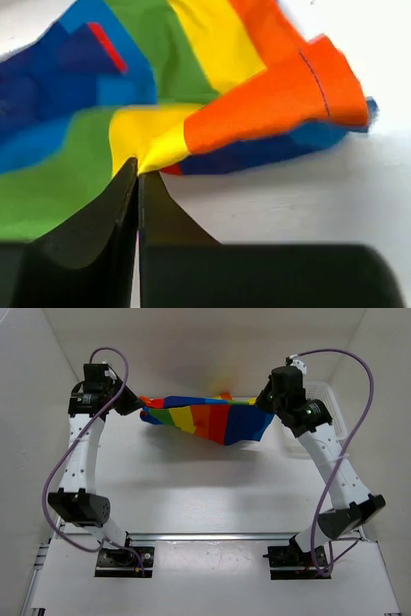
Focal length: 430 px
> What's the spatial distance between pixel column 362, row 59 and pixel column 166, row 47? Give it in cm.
22.9
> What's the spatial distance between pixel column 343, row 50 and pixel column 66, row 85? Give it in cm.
35.4
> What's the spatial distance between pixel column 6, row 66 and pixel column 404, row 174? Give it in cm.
53.9
